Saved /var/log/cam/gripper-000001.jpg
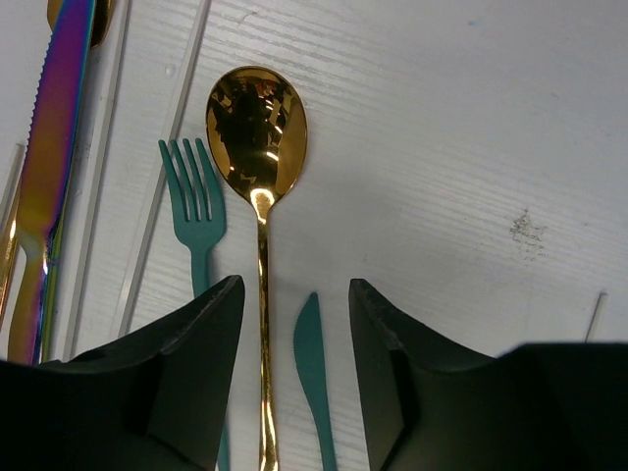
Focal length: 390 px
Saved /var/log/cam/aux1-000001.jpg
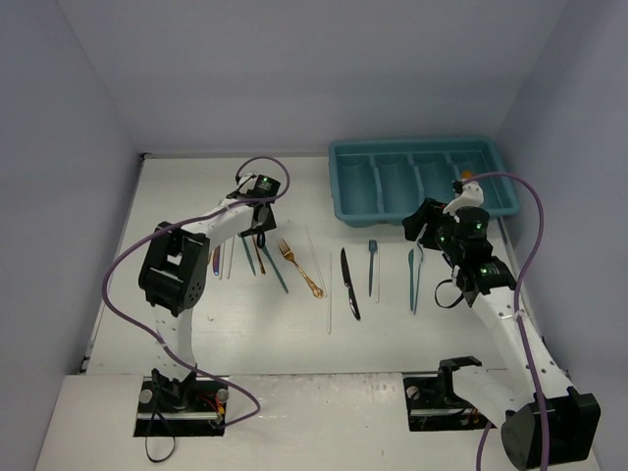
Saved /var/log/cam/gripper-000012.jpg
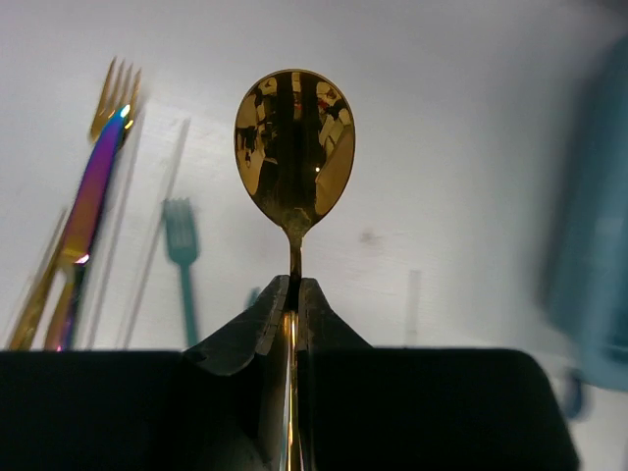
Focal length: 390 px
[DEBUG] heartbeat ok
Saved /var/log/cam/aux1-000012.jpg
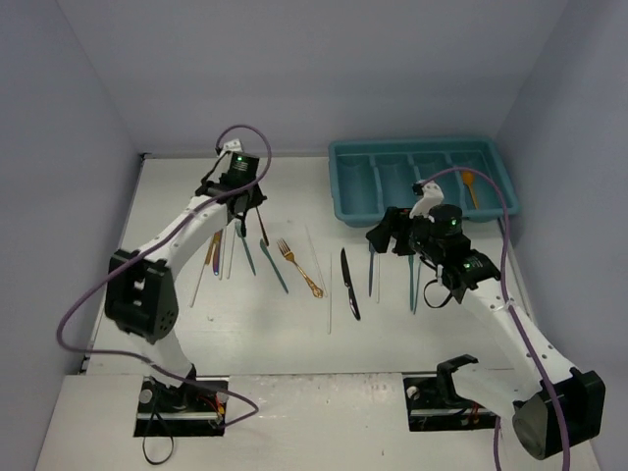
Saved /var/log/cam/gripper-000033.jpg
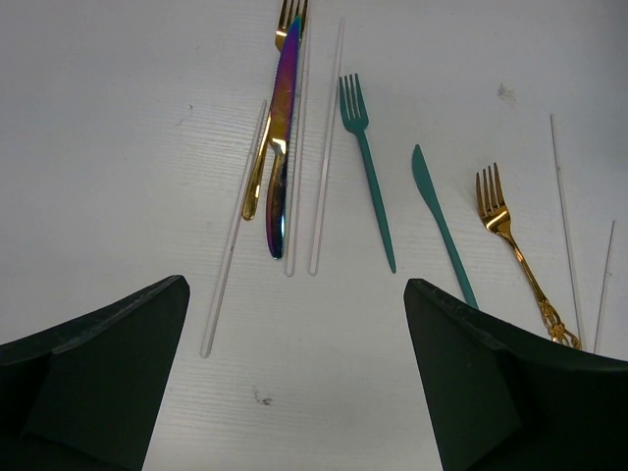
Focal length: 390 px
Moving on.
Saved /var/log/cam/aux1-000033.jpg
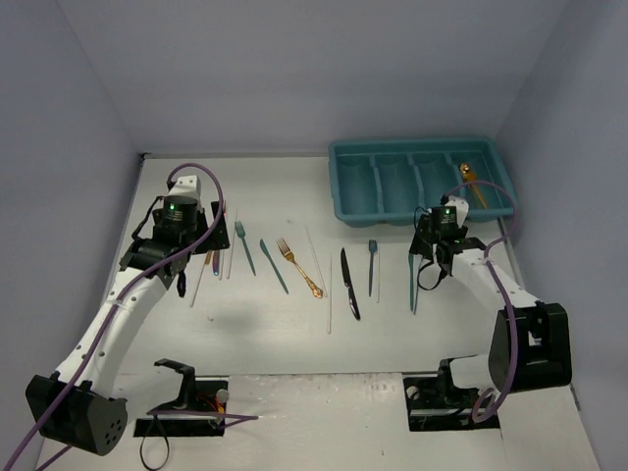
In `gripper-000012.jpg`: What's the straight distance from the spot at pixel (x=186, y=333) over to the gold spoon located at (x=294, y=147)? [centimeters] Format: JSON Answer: {"answer_cm": 21.5}
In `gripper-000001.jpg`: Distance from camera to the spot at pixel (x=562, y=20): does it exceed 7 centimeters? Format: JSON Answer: {"answer": true}
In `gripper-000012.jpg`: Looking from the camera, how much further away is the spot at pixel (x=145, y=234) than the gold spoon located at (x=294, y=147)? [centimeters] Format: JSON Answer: {"answer_cm": 16.1}
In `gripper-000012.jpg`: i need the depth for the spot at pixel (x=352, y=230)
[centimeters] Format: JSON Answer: {"answer_cm": 31.9}
